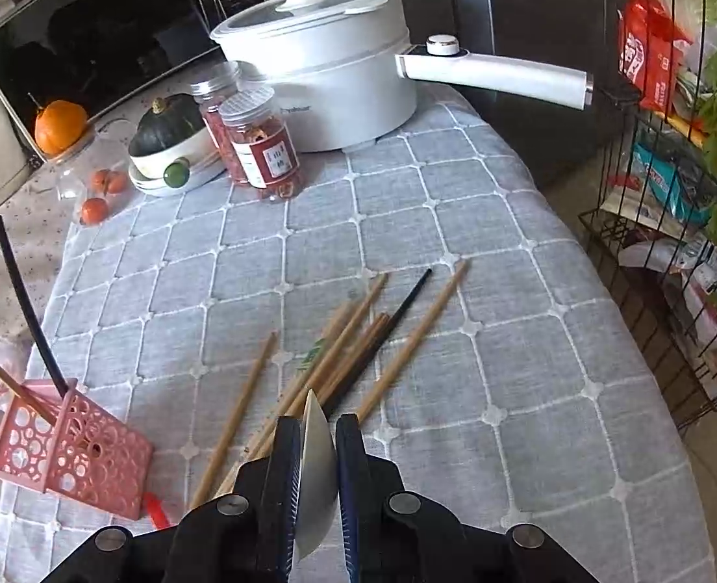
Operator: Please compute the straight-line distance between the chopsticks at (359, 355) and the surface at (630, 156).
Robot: My estimate is 41.4 centimeters.
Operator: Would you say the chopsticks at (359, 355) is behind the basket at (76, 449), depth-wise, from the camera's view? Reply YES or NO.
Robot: YES
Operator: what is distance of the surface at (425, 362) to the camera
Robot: About 27.5 centimeters from the camera.
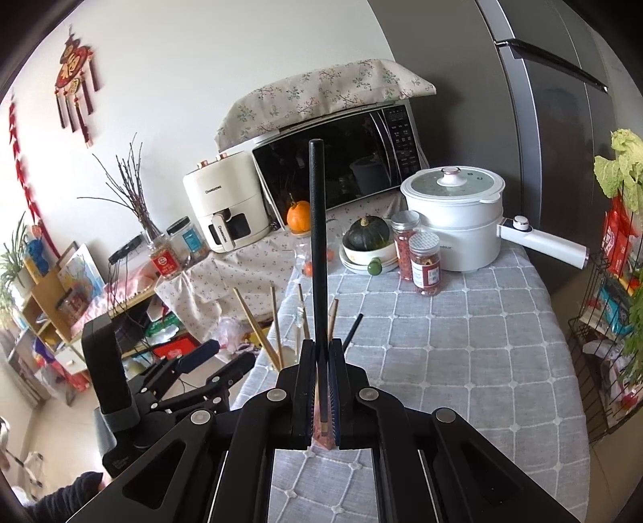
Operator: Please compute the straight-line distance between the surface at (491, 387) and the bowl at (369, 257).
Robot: My estimate is 35.8 centimeters.
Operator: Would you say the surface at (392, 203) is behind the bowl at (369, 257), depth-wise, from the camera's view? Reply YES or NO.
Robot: YES
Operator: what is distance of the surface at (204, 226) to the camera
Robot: About 71.8 centimeters from the camera.
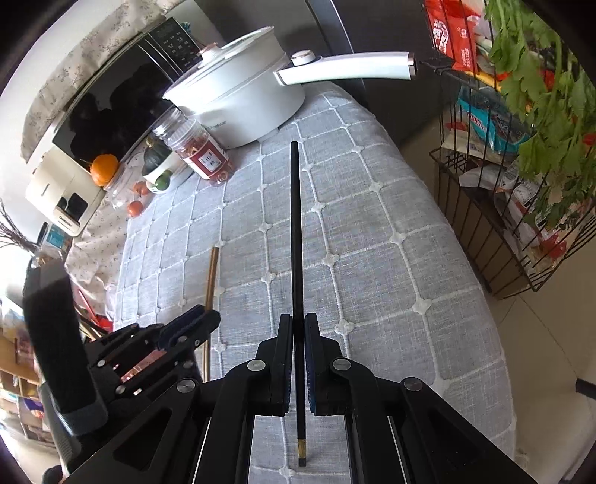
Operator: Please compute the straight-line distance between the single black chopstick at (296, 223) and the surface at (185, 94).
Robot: My estimate is 30.6 centimeters.
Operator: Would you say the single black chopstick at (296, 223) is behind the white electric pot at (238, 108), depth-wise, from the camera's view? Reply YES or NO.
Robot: NO
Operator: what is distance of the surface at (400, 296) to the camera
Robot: About 18.4 centimeters from the camera.
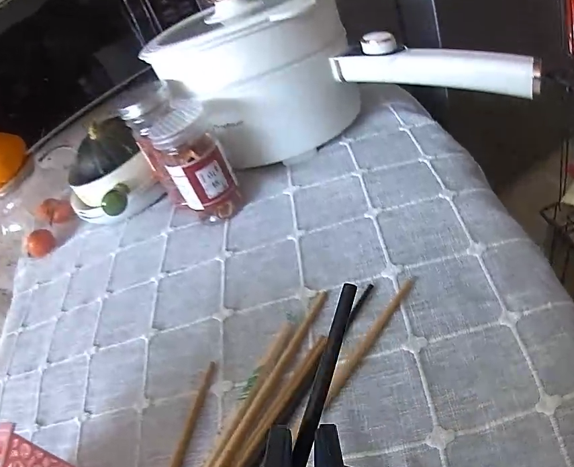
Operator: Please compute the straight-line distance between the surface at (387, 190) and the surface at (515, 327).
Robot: My estimate is 18.5 centimeters.
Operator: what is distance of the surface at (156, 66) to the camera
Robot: About 41.4 centimeters from the camera.
